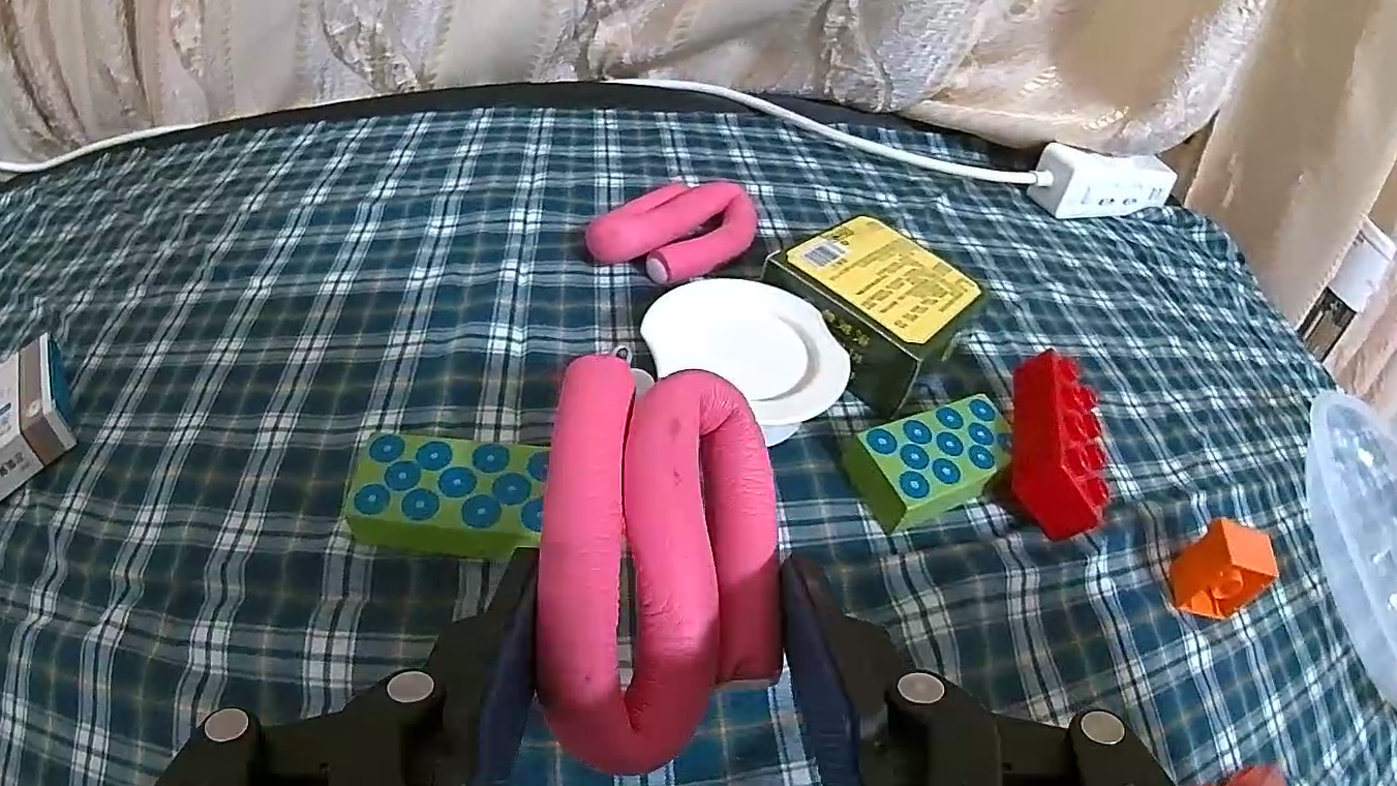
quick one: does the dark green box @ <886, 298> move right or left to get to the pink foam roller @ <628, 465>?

left

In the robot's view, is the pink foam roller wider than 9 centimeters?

No

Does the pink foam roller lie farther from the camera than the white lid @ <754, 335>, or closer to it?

closer

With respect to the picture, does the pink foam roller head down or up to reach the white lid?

up

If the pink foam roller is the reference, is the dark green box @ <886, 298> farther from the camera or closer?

farther

